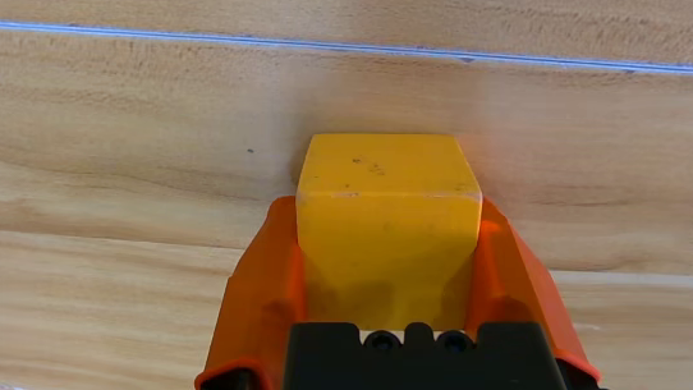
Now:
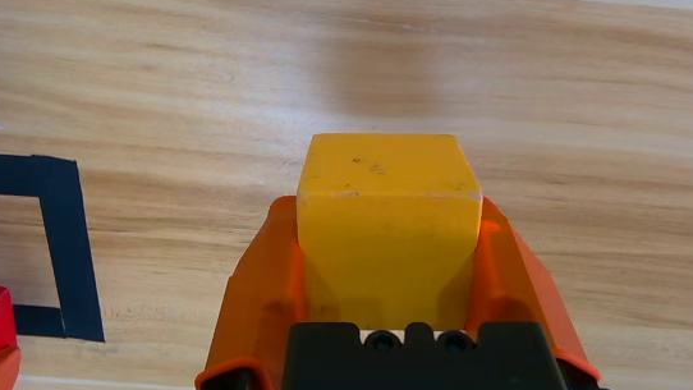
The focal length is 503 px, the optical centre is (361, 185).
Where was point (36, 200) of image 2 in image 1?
out of view
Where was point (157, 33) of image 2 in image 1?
hidden
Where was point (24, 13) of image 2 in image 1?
[86, 301]
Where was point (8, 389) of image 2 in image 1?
out of view
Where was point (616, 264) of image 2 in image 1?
out of view
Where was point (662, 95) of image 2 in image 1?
out of view
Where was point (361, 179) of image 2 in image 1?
moved
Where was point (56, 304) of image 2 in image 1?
out of view
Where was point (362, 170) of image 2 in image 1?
moved
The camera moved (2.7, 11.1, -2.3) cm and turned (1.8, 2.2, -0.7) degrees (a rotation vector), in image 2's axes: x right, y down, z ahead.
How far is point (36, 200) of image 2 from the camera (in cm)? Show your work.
Same point in image 1: out of view, so can't triangulate
Depth ≈ 22.6 cm
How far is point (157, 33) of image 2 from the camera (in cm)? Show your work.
Same point in image 1: hidden, so can't triangulate
Depth ≈ 19.5 cm
